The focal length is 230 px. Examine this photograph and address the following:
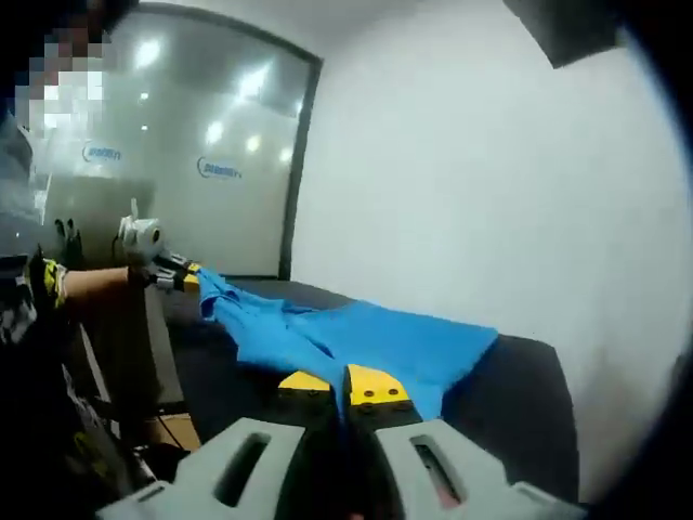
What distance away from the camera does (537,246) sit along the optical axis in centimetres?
47.3

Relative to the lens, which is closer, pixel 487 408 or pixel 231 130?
pixel 487 408

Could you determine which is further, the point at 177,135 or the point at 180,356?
the point at 177,135

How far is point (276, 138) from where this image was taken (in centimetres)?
114.1

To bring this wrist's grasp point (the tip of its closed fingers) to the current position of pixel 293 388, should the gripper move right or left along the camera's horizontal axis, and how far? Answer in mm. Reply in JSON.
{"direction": "left", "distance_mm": 32}

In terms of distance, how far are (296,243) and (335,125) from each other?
2.235ft

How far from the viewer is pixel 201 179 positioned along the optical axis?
894mm

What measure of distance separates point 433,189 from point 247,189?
35.10 inches

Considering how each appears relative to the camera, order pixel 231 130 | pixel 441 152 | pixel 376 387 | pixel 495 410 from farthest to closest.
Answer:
pixel 231 130
pixel 441 152
pixel 495 410
pixel 376 387

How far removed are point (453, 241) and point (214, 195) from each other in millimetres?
1045

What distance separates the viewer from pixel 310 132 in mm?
1217

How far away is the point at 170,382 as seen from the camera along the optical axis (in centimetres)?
85.8

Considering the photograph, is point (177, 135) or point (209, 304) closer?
point (209, 304)

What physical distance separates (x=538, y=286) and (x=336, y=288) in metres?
0.81

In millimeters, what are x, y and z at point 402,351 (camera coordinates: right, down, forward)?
(110, 175, 399)

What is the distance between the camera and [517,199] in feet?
1.69

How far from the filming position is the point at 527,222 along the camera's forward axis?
493 millimetres

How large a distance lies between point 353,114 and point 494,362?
114.1 cm

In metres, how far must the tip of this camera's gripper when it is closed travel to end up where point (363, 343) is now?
0.32

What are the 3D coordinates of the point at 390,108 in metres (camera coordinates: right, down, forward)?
(0.200, -0.650, 0.827)

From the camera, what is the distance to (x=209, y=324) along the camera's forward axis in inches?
16.90

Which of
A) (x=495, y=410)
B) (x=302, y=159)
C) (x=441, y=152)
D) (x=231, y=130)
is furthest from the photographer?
(x=302, y=159)

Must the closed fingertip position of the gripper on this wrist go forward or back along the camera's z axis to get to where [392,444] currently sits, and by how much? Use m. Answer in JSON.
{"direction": "back", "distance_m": 0.080}

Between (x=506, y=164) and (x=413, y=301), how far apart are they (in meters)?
0.56

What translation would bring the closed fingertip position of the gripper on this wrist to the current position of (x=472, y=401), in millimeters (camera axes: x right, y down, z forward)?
(169, 145, 111)

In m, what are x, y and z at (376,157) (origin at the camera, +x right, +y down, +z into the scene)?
(0.133, -0.421, 0.884)

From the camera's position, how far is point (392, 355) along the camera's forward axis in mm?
382
